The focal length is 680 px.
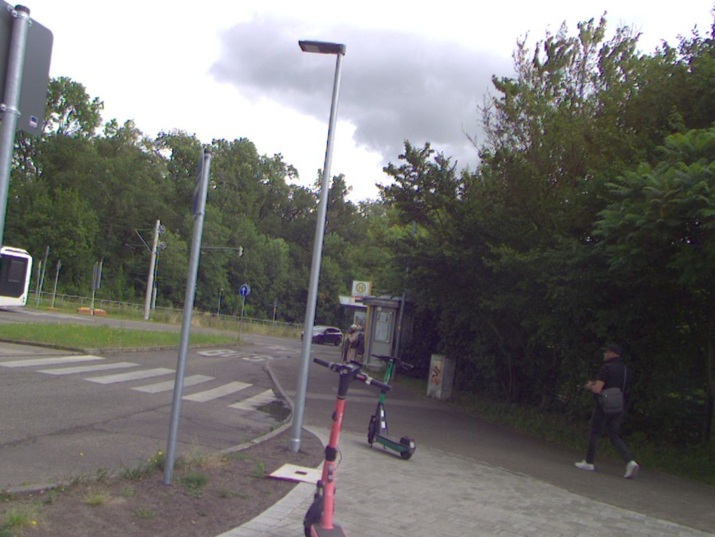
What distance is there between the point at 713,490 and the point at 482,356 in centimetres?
1074

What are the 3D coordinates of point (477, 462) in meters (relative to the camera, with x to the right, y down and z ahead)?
(1.67, 2.65, 9.57)

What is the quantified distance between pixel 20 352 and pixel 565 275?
1225cm

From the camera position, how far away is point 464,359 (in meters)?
21.7

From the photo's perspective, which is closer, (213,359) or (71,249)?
(213,359)

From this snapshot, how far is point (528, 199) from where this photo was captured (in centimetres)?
1547

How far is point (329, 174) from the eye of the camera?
28.2 feet

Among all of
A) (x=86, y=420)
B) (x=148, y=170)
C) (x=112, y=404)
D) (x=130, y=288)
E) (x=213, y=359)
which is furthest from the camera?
(x=148, y=170)

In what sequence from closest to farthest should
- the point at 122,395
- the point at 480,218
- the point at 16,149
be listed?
1. the point at 16,149
2. the point at 122,395
3. the point at 480,218

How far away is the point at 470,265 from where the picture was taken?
53.8ft

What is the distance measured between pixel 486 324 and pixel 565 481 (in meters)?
9.69

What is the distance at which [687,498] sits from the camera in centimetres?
857

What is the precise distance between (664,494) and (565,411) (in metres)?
9.58

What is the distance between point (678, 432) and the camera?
46.4 ft

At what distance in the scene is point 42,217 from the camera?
61.8 meters

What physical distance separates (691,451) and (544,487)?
5.68 metres

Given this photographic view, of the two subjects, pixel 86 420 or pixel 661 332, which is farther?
pixel 661 332

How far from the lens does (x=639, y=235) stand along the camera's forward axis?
32.9 ft

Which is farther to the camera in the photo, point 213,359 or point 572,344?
point 213,359

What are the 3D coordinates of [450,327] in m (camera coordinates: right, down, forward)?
(2.85, 1.82, 21.37)

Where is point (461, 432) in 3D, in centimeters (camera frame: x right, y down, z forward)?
(196, 303, 1298)

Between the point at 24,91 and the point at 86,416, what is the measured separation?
6421mm

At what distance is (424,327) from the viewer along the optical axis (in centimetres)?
2349
